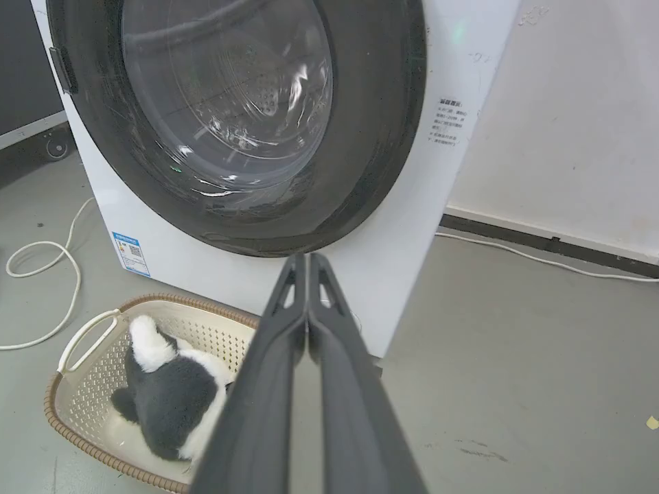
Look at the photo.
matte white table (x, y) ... No matte white table in view.
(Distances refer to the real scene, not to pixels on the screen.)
distance between point (90, 301) and point (404, 187) ... 0.691 meters.
distance point (456, 138) to the door at (376, 138) ... 0.088 meters.
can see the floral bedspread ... No.
